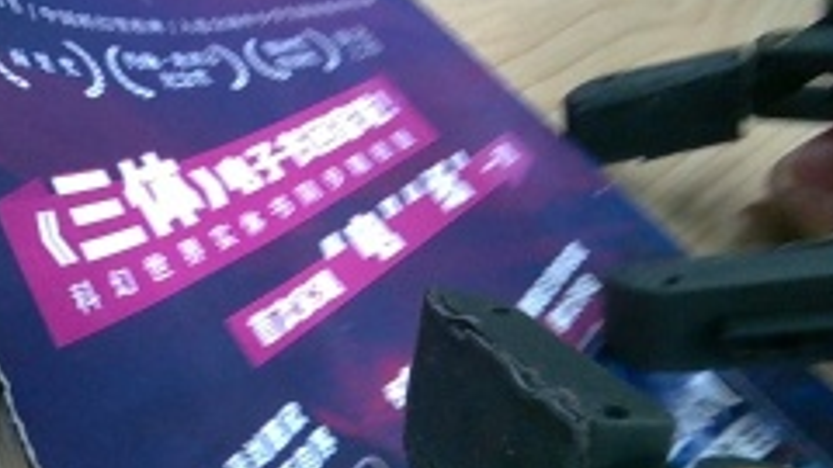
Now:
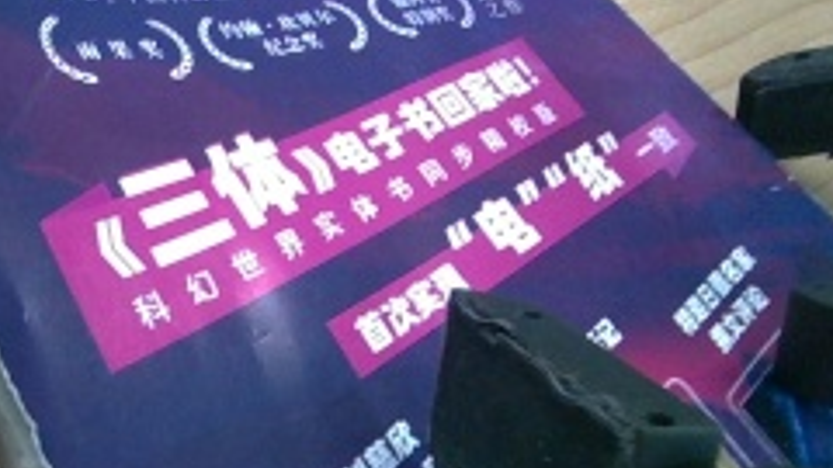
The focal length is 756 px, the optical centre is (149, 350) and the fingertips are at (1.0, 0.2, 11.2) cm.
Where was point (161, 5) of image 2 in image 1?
[75, 29]
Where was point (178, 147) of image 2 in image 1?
[96, 158]
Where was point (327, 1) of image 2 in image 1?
[213, 45]
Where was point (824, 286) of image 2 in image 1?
[645, 270]
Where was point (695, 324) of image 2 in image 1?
[539, 308]
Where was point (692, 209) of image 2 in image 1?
[530, 213]
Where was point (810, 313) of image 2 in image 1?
[633, 295]
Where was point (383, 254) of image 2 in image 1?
[269, 263]
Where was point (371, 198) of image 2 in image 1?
[258, 214]
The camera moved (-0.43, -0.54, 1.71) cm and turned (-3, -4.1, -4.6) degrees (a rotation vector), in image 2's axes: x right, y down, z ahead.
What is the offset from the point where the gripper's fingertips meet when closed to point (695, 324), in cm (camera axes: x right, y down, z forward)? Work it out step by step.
Match in image 1: (539, 308)
Lens distortion: small
Corrected for the turn = (539, 308) rotated by (3, 4.1, 4.6) degrees = (616, 301)
Parallax in x = 616 - 695 = -79 px
Pixels from centre = 616 - 149 = 467 px
Depth = (focal length · move right - pixels from centre · move ahead) / parallax = (756 · (-0.43) - 467 · 1.71) / (-79) = (-325.08 - 798.57) / (-79) = -1123.65 / (-79) = 14.2 cm
Right of the camera = (x - centre x) · depth / focal length = (695 - 149) · 14.2 / 756 = 10.3 cm
Down from the camera = (y - centre y) · depth / focal length = (324 - 350) · 14.2 / 756 = -0.5 cm
Offset = (right, down, depth) - fingertips = (10.3, -0.5, 14.2) - (1.0, 0.2, 11.2) = (9.3, -0.7, 3.0) cm
Between the fingers? no
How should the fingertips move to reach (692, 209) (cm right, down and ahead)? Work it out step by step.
Match in image 1: (530, 213)
Lens distortion: small
Corrected for the turn = (530, 213) rotated by (3, 4.1, 4.6) degrees = (617, 200)
Parallax in x = 617 - 692 = -75 px
Pixels from centre = 617 - 149 = 468 px
Depth = (focal length · move right - pixels from centre · move ahead) / parallax = (756 · (-0.43) - 468 · 1.71) / (-75) = (-325.08 - 800.28) / (-75) = -1125.36 / (-75) = 15.0 cm
Right of the camera = (x - centre x) · depth / focal length = (692 - 149) · 15.0 / 756 = 10.8 cm
Down from the camera = (y - centre y) · depth / focal length = (209 - 350) · 15.0 / 756 = -2.8 cm
Offset = (right, down, depth) - fingertips = (10.8, -2.8, 15.0) - (1.0, 0.2, 11.2) = (9.8, -3.0, 3.8) cm
Between the fingers? no
